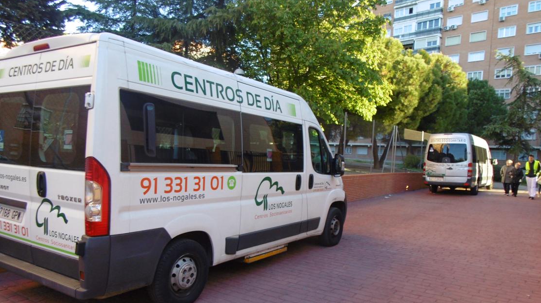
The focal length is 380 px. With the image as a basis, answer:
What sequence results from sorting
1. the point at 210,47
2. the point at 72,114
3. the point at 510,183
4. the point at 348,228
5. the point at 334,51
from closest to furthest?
the point at 72,114 < the point at 348,228 < the point at 334,51 < the point at 210,47 < the point at 510,183

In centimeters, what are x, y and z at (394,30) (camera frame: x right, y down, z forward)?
(1709, -1669, 5210)

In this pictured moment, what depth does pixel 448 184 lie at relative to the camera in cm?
1601

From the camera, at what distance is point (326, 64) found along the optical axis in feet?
35.7

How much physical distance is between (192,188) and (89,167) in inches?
42.0

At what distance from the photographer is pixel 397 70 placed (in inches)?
816

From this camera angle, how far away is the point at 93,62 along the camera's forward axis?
3219 mm

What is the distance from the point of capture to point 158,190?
3561 mm

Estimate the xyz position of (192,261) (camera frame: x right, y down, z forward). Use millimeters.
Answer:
(-797, 1122, 3954)

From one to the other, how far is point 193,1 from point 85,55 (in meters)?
9.83

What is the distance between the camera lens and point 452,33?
159 feet

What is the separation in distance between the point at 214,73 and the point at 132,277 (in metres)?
2.26

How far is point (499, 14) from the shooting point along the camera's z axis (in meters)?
45.1

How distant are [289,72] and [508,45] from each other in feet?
146

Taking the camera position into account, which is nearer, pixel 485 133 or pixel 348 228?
pixel 348 228

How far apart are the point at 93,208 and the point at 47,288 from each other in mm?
1779

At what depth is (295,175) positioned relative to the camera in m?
5.50

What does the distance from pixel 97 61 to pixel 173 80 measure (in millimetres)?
773

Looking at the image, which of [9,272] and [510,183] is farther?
[510,183]

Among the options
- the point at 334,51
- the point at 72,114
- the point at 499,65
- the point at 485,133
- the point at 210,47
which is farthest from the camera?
the point at 499,65

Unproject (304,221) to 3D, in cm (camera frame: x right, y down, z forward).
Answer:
(51, 105, 575)

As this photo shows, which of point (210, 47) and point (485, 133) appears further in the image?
point (485, 133)

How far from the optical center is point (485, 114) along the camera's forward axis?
35547 millimetres
